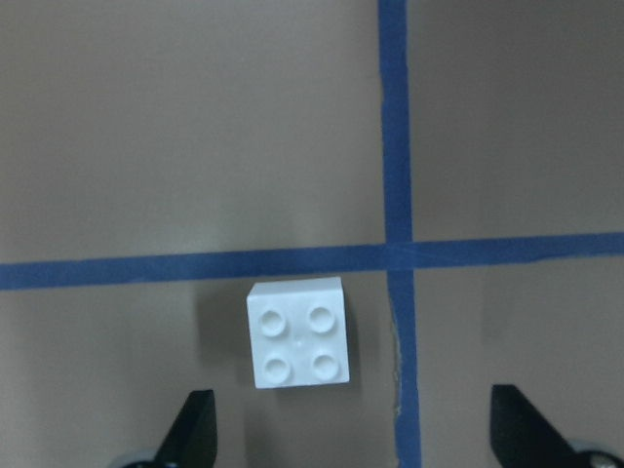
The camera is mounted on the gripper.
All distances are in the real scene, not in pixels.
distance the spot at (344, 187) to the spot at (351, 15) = 6.1 centimetres.
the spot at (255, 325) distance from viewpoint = 15.1 centimetres.
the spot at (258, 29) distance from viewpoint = 16.0 centimetres.
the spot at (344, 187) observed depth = 16.6 centimetres.
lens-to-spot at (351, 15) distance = 16.0 centimetres.
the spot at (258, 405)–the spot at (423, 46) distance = 14.8 centimetres.
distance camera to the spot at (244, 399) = 17.6 centimetres.
